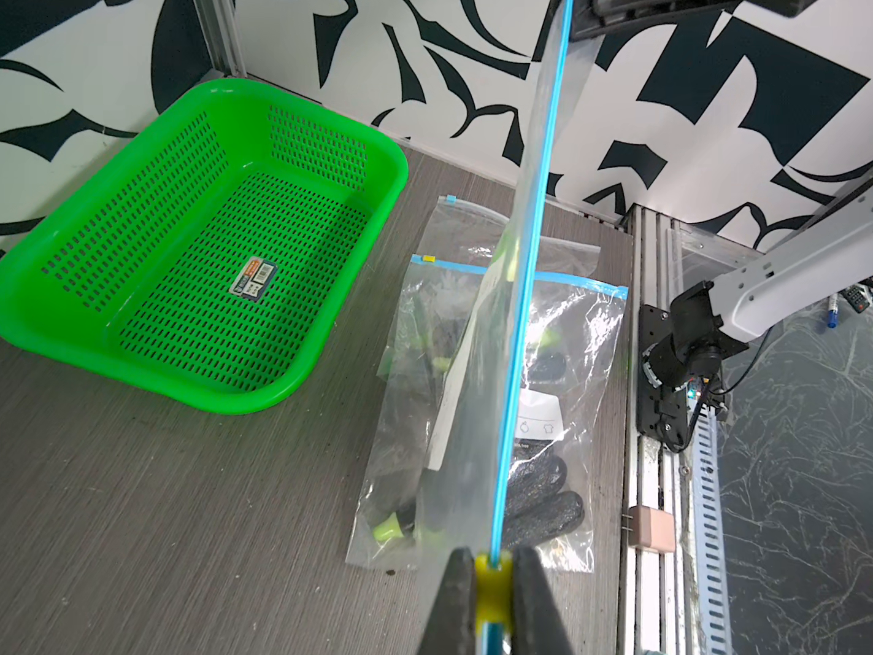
Prompt: To pick up the green perforated plastic basket near 130,290, how wide is it across? Tell me briefly.
Response: Maybe 25.9 cm.

Prompt: The green perforated plastic basket near 130,290 — depth? Answer in a sentence.
Response: I'd say 43.4 cm.

